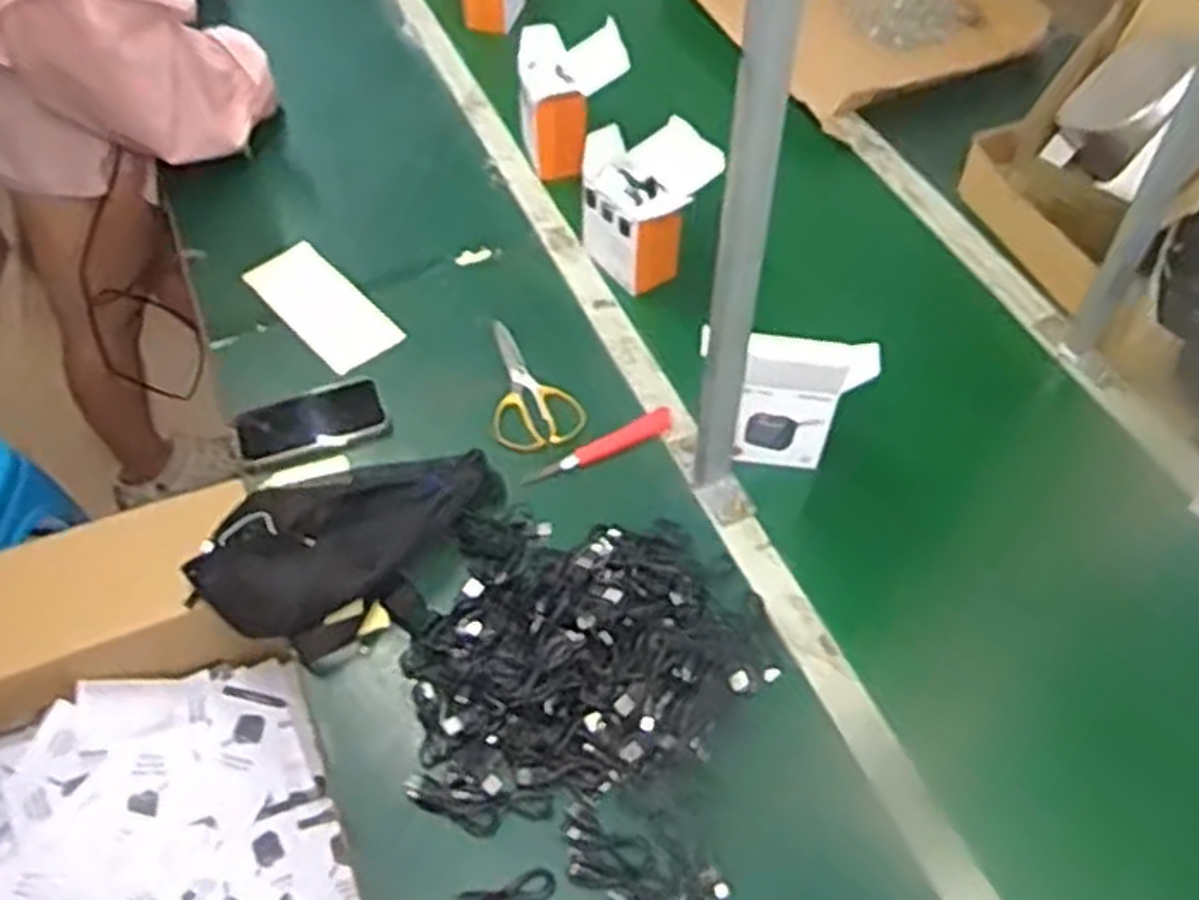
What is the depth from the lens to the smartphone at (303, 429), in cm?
104.0
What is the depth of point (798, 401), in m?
0.955
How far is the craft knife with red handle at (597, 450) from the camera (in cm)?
102.5
